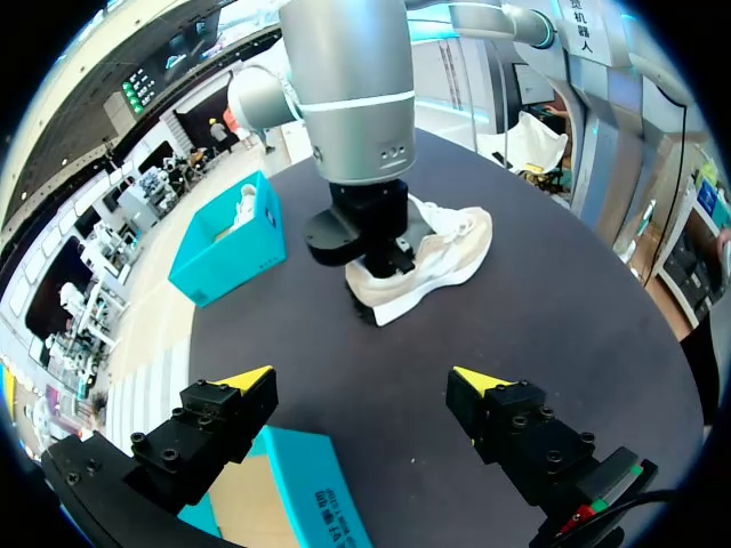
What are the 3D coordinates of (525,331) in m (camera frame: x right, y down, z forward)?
(0.245, 0.078, 0.298)

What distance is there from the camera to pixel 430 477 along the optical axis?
22.2 cm

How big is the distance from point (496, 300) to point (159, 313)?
3308mm

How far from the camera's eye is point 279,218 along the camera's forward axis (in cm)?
66.7

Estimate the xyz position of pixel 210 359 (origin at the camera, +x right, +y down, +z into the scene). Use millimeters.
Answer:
(-344, 179, 447)

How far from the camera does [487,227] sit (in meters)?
0.37

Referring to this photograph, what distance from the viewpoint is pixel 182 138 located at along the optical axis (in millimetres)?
5114

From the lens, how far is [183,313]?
1968mm

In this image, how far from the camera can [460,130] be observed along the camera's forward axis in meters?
2.51

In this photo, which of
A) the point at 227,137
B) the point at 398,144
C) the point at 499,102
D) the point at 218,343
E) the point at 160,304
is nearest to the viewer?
the point at 398,144

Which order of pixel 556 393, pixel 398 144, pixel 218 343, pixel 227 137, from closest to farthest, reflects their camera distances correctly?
pixel 398 144 < pixel 556 393 < pixel 218 343 < pixel 227 137

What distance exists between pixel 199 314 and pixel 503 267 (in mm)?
733

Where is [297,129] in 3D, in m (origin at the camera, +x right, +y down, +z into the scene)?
(-1.604, -3.675, 4.935)

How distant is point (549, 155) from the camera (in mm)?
1008

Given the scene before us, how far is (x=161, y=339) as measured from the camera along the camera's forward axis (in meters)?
1.85

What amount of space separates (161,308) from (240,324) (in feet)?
9.28

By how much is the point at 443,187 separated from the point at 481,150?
1220 mm

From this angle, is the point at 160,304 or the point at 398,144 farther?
the point at 160,304

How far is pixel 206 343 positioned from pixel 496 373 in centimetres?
59.9

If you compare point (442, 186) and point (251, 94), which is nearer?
point (251, 94)

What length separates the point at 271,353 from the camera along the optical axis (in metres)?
0.41

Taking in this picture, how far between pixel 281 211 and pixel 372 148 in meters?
0.63
